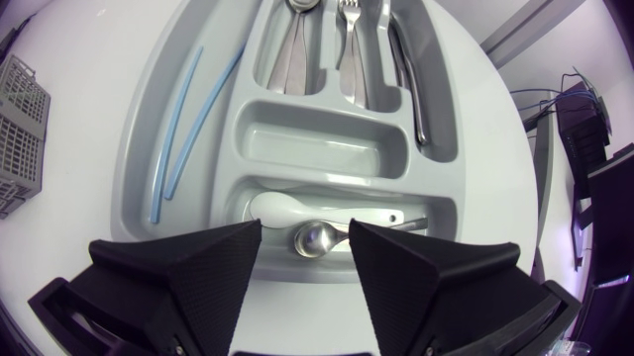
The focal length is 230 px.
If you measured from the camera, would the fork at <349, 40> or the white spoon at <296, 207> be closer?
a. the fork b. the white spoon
b
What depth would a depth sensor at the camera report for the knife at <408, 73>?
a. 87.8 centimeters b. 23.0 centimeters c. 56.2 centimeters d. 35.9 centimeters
b
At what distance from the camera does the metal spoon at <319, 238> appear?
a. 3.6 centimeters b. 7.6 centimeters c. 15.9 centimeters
c
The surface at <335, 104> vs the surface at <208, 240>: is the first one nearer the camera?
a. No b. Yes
a
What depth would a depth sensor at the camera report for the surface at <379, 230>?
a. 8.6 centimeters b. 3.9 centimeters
a
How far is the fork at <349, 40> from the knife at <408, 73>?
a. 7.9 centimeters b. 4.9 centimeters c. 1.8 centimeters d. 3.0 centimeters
a
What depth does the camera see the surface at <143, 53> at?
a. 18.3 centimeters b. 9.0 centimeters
a
